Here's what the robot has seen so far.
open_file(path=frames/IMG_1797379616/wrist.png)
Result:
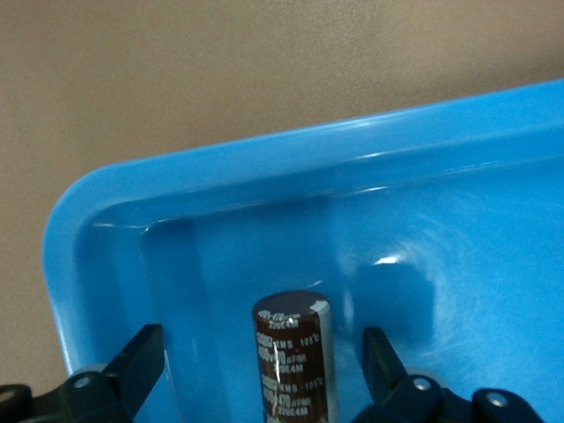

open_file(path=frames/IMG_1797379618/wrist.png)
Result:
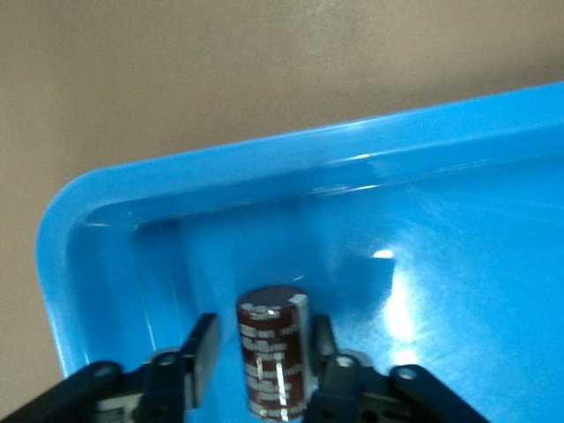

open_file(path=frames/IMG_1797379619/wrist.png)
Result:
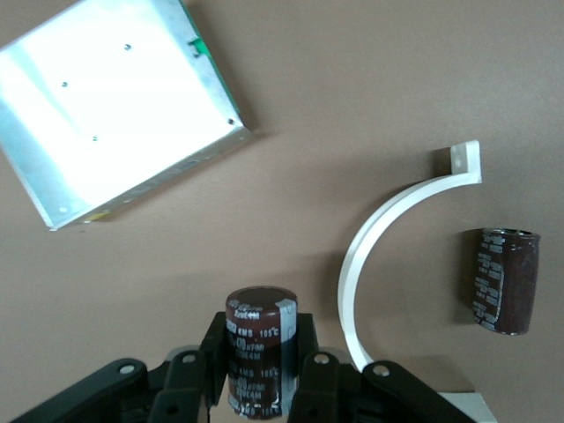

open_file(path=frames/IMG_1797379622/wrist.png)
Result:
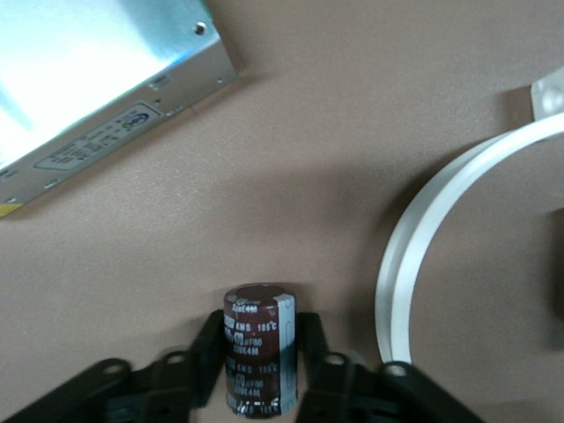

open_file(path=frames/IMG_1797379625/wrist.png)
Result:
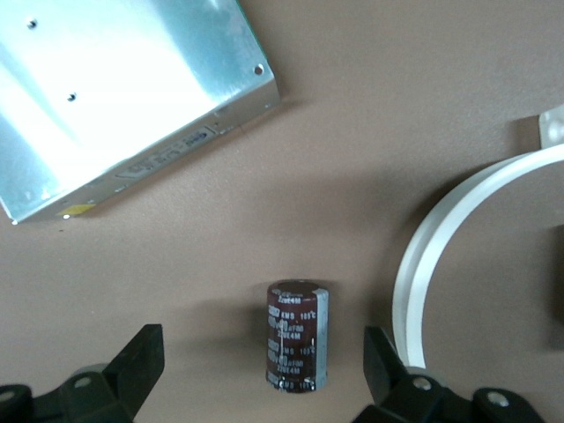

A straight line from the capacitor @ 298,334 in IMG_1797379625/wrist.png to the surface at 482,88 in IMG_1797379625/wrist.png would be 15.1 cm long.
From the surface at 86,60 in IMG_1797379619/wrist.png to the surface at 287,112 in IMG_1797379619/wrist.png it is 11.8 cm.
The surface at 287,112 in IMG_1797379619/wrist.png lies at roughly 22.3 cm from the camera.
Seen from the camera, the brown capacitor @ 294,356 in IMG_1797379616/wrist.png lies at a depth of 11.7 cm.
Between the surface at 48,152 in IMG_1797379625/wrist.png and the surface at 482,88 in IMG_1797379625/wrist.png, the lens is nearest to the surface at 48,152 in IMG_1797379625/wrist.png.
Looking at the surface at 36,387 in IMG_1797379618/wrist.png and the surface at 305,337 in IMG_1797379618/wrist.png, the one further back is the surface at 36,387 in IMG_1797379618/wrist.png.
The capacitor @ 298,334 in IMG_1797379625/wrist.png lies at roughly 15.5 cm from the camera.
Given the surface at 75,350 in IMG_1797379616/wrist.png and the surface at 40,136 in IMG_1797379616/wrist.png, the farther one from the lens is the surface at 40,136 in IMG_1797379616/wrist.png.
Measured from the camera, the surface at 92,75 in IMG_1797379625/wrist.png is 14.1 cm away.
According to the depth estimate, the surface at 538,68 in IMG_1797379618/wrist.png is 13.5 cm from the camera.
